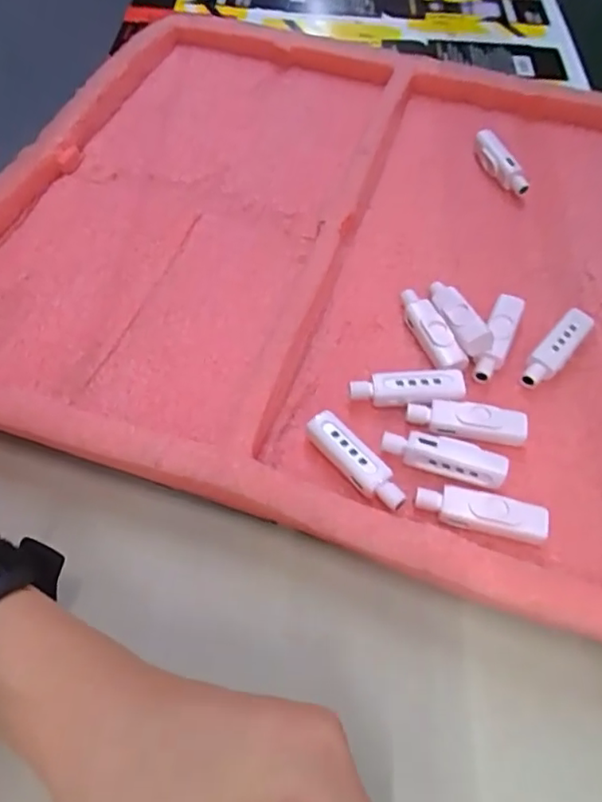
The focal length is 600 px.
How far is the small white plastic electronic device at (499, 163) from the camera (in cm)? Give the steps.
Opposite edges: (475, 135), (524, 194)
Real size ≈ 5.1 cm
Size in the image = sqrt((524 - 475)^2 + (194 - 135)^2) = 77 px
Depth = focal length * real size / size in the image = 600 * 5.1 / 77 = 39.7 cm
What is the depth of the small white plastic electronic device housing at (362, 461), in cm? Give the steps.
Opposite edges: (311, 418), (400, 506)
Real size ≈ 5.8 cm
Size in the image = sqrt((400 - 311)^2 + (506 - 418)^2) = 125 px
Depth = focal length * real size / size in the image = 600 * 5.8 / 125 = 27.8 cm
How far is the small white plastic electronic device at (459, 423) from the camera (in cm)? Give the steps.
Opposite edges: (405, 412), (528, 430)
Real size ≈ 6.0 cm
Size in the image = sqrt((528 - 405)^2 + (430 - 412)^2) = 124 px
Depth = focal length * real size / size in the image = 600 * 6.0 / 124 = 29.0 cm
